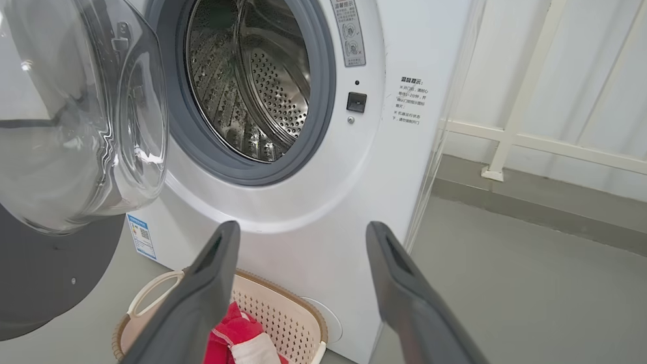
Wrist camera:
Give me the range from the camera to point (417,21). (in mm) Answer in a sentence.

It's about 307 mm away.

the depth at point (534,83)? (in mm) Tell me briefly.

Roughly 953 mm.

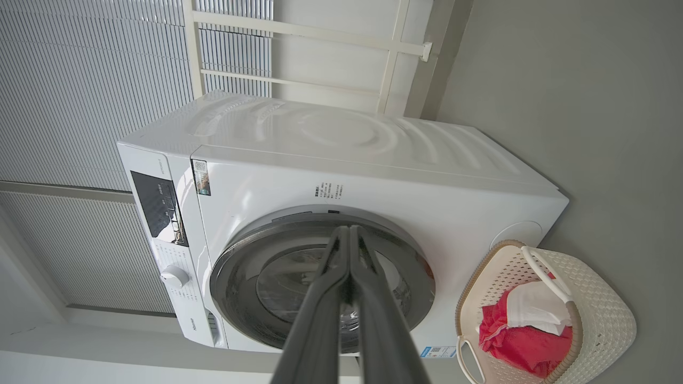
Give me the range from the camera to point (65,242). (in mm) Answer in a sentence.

It's about 1607 mm away.

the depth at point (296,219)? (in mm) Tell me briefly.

Roughly 439 mm.

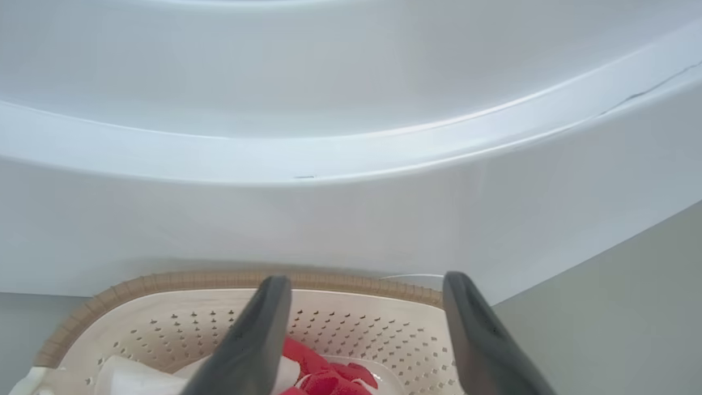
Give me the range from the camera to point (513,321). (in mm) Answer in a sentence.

It's about 445 mm away.

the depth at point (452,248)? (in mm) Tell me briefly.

Roughly 243 mm.

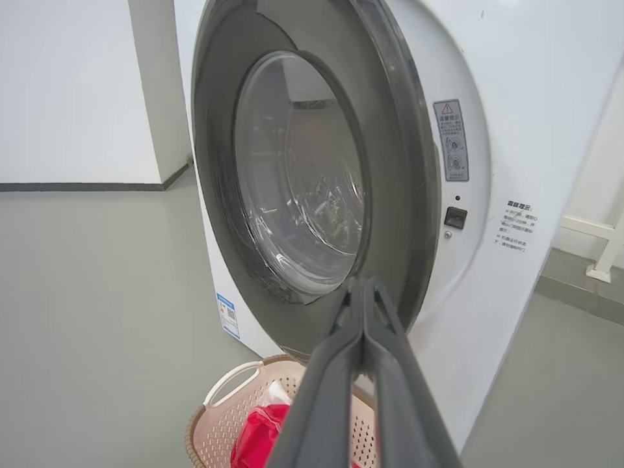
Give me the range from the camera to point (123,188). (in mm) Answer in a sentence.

It's about 1626 mm away.

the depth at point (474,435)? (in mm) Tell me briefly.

Roughly 557 mm.

